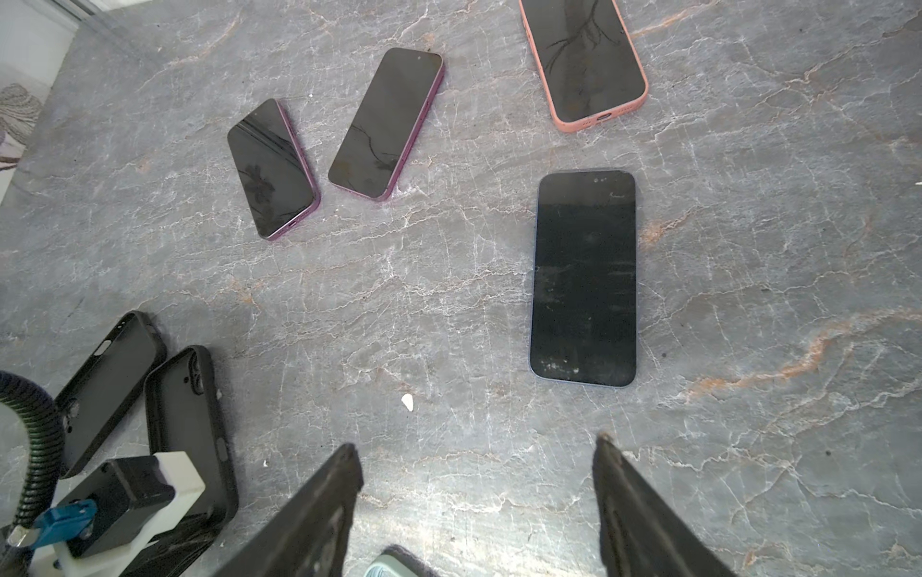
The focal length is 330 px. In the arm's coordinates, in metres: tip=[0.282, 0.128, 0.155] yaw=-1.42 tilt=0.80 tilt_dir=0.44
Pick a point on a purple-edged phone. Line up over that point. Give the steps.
Purple-edged phone: at (276, 179)
Going straight down, the gripper lands at: (528, 415)
Offset right in the picture ≈ -0.241 m
Offset up in the picture ≈ 0.206 m
Picture right, in the arm's axes = (cos(yaw), sin(yaw)) = (cos(-1.42), sin(-1.42)) = (0.150, -0.989)
Picture up, in the arm's axes = (-sin(yaw), cos(yaw)) = (0.989, 0.150)
Move = offset right × picture right + offset up × picture up = -0.241 × (0.150, -0.989) + 0.206 × (0.989, 0.150) = (0.168, 0.269) m
New position = tip + move = (0.282, 0.128) + (0.168, 0.269) = (0.450, 0.397) m
Length of the move = √(0.168² + 0.269²) = 0.317 m
Already lined up (within 0.02 m)? 0.317 ≥ 0.02, so no
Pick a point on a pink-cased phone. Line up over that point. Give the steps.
Pink-cased phone: at (629, 106)
Going straight down, the gripper lands at: (528, 415)
Offset right in the picture ≈ 0.091 m
Offset up in the picture ≈ 0.214 m
Picture right, in the arm's axes = (cos(yaw), sin(yaw)) = (cos(-1.42), sin(-1.42)) = (0.150, -0.989)
Picture up, in the arm's axes = (-sin(yaw), cos(yaw)) = (0.989, 0.150)
Move = offset right × picture right + offset up × picture up = 0.091 × (0.150, -0.989) + 0.214 × (0.989, 0.150) = (0.225, -0.058) m
New position = tip + move = (0.282, 0.128) + (0.225, -0.058) = (0.507, 0.070) m
Length of the move = √(0.225² + (-0.058)²) = 0.232 m
Already lined up (within 0.02 m)? 0.232 ≥ 0.02, so no
